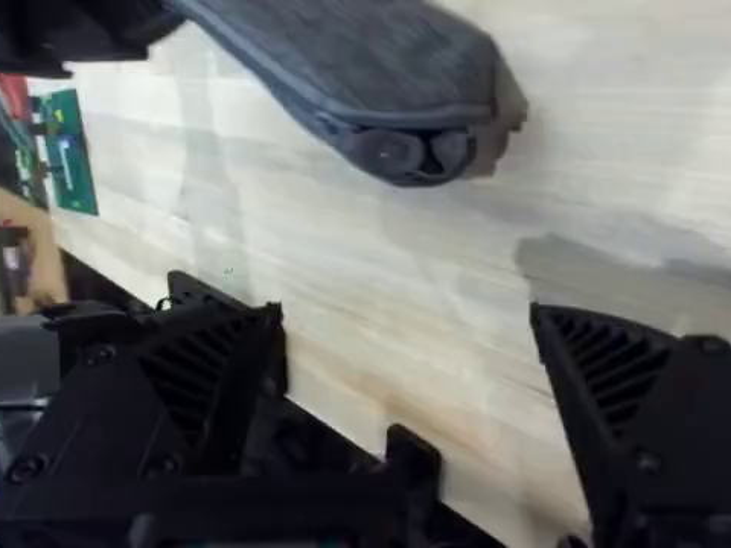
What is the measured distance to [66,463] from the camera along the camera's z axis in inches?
4.51

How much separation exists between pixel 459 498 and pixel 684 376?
0.269m

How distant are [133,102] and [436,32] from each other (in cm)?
44.1

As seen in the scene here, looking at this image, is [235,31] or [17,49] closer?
[235,31]

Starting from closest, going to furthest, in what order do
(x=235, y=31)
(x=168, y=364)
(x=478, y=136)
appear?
(x=168, y=364) < (x=235, y=31) < (x=478, y=136)

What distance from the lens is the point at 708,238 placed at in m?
0.218

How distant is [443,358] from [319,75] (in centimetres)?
18.4

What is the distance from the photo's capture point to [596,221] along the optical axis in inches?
9.90

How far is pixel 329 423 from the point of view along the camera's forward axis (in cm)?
45.7

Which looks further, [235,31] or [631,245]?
[235,31]

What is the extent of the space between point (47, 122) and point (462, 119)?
2.387ft

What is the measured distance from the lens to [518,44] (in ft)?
0.857

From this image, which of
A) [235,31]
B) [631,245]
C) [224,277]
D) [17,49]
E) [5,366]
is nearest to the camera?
[631,245]

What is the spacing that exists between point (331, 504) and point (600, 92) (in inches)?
8.42

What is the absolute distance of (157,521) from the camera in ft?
0.323

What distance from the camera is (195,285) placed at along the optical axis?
568 millimetres

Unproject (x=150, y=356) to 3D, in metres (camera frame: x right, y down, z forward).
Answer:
(-0.055, 0.021, 0.147)

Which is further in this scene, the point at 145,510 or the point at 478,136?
the point at 478,136

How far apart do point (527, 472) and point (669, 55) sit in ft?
0.744

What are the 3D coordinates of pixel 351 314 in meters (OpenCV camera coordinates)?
(-0.010, 0.029, 0.404)

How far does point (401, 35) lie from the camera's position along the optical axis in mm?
250

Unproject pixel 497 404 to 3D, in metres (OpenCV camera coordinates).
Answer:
(0.077, 0.076, 0.320)

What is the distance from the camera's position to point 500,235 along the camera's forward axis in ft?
0.959
